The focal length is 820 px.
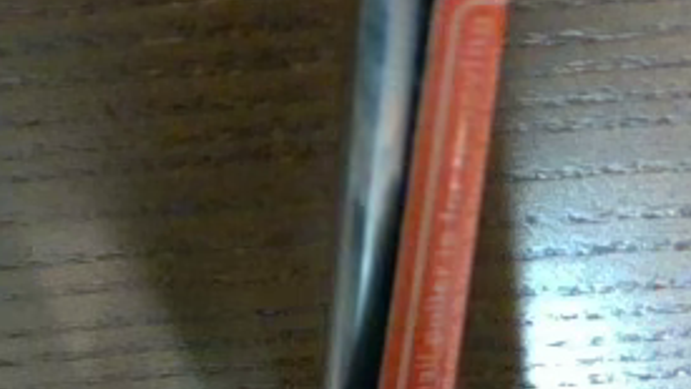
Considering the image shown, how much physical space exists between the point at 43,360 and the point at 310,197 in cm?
3.7

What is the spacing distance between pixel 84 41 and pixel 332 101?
0.079ft

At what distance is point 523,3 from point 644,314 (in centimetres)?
4.0

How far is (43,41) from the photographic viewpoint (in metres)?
0.08

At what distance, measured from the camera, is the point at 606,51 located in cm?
8.0

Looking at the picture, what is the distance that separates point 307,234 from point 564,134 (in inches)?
1.12

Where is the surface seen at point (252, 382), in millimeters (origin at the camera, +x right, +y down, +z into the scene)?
(-11, 22, 96)

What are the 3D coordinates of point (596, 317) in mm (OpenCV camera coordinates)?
(29, 14, 94)

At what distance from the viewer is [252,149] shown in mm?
82

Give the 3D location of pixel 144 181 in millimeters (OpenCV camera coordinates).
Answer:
(-21, -1, 84)

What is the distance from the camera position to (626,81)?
81 millimetres

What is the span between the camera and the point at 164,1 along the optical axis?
76 mm

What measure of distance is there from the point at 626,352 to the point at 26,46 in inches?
2.91

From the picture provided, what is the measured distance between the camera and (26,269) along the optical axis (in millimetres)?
88

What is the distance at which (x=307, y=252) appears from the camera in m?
0.09

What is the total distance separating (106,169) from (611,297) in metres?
0.06

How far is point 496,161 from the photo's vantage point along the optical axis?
0.08m

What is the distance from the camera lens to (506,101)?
0.269 feet
